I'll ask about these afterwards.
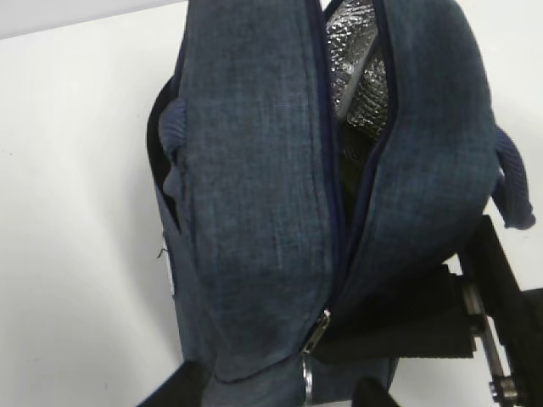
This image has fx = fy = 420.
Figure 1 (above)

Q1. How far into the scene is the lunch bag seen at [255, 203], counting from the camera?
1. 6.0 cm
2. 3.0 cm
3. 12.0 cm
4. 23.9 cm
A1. 3

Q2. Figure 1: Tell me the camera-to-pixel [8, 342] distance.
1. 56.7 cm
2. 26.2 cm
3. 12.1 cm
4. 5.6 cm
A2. 2

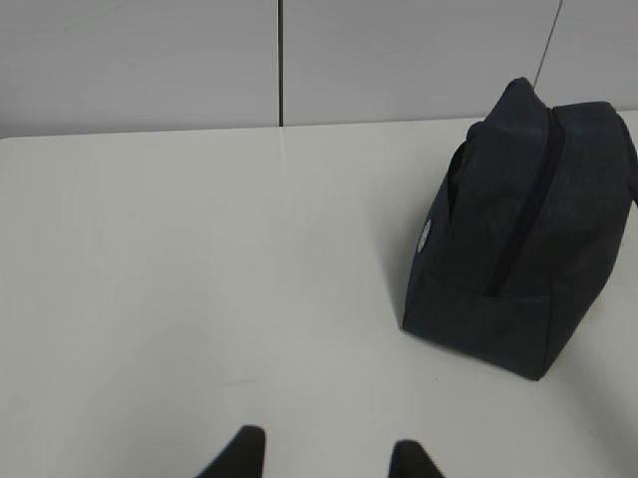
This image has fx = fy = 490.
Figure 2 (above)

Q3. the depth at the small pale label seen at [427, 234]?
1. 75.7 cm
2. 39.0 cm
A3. 2

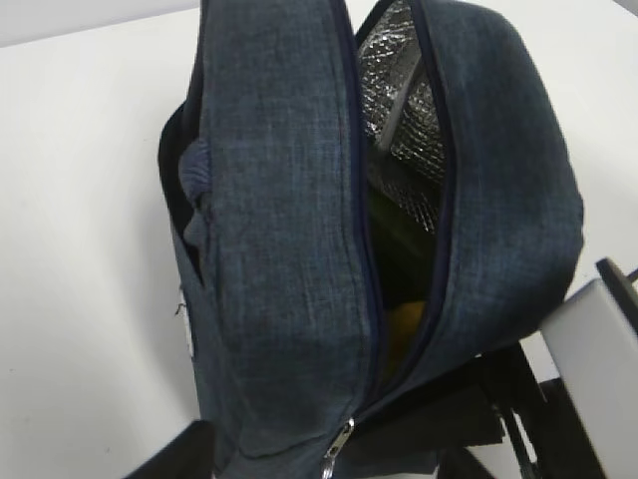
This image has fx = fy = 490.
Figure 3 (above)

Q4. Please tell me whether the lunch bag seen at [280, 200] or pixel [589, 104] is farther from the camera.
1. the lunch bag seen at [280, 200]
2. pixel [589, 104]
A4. 2

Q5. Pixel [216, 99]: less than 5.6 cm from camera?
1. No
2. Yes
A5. 1

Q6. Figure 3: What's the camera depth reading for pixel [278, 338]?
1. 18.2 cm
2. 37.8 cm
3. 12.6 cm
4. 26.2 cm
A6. 3

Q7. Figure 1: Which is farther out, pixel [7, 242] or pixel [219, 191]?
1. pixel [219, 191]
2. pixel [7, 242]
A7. 2

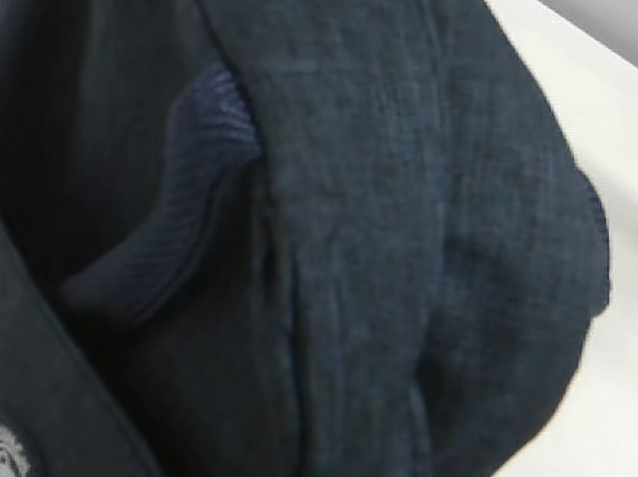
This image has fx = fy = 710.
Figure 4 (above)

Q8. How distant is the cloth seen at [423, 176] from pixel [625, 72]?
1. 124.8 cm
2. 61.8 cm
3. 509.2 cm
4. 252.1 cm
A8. 2

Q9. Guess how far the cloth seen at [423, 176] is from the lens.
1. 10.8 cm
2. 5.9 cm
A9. 1

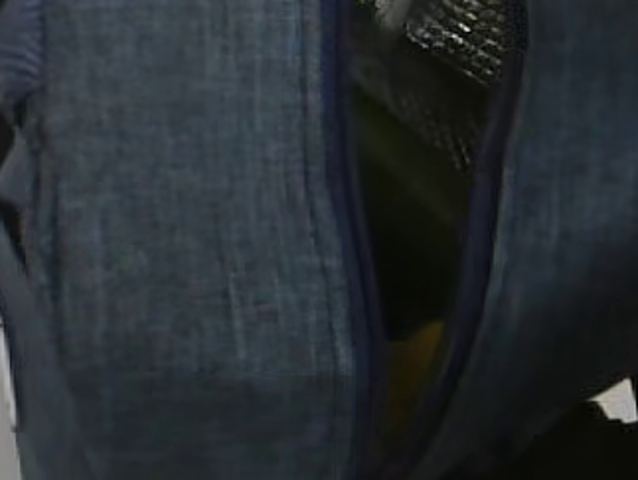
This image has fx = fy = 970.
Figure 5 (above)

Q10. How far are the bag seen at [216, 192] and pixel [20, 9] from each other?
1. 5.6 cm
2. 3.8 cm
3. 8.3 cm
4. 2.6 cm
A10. 2

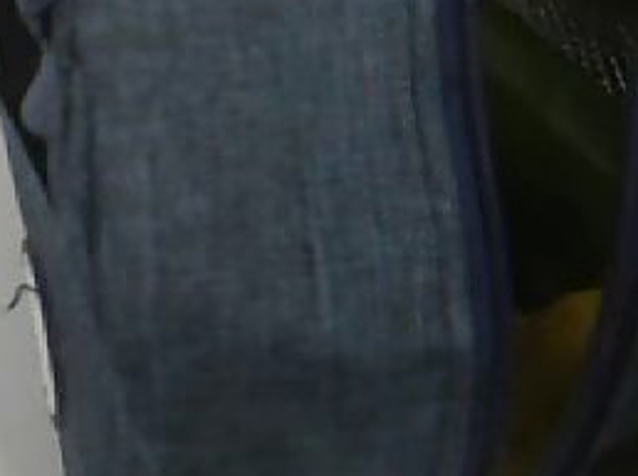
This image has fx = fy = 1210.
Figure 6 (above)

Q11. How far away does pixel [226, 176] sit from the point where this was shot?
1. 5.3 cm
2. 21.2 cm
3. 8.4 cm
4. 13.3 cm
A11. 4

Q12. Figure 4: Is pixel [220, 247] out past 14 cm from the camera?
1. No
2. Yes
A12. 1

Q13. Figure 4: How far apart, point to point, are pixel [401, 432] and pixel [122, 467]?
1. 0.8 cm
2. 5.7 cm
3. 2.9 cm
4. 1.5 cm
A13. 2

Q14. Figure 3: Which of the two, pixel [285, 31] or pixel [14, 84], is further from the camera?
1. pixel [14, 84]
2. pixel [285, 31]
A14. 1

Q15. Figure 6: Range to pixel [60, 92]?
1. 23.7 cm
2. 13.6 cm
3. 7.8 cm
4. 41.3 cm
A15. 2

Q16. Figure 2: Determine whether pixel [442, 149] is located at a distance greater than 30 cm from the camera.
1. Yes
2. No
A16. 1

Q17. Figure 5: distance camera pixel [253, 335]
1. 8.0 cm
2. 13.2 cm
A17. 2

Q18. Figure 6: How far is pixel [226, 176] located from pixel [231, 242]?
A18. 0.7 cm

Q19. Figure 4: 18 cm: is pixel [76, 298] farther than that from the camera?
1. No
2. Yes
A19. 1

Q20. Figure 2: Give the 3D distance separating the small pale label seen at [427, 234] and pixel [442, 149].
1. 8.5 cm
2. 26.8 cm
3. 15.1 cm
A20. 2

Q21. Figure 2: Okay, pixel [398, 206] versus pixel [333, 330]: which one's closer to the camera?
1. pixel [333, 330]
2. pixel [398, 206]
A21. 1

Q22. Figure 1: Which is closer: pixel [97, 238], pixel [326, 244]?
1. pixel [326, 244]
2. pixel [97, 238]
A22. 1

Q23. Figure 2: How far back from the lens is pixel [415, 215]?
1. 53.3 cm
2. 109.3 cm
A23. 1

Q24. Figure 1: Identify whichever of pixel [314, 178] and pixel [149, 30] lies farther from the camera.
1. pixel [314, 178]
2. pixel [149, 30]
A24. 2

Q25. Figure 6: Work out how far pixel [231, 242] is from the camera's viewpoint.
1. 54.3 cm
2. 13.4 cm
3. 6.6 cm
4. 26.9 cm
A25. 2

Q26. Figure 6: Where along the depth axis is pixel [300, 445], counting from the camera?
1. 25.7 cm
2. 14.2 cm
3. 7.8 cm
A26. 2

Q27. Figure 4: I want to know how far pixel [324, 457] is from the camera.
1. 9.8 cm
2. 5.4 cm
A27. 1

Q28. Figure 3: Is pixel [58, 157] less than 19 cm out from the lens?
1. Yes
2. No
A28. 2

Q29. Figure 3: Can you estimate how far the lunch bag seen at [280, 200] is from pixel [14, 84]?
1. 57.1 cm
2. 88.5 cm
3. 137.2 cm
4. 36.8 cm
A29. 4

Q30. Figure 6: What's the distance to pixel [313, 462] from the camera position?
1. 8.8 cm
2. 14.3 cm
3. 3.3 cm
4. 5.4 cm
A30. 2

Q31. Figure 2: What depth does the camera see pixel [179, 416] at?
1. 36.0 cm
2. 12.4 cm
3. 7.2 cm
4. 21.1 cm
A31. 1

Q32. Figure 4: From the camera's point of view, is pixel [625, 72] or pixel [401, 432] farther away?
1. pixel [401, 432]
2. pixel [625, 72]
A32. 2

